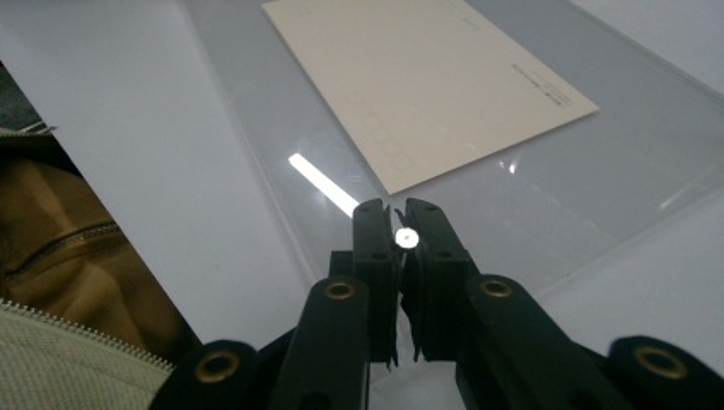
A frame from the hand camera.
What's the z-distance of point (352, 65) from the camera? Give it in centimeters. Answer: 24.9 cm
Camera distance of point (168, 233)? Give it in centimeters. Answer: 17.5 cm
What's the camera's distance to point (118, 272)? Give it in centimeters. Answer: 23.2 cm
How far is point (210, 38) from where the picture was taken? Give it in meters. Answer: 0.261 m
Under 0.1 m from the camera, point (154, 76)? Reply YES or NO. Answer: NO
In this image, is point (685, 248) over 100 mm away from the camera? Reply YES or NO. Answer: YES
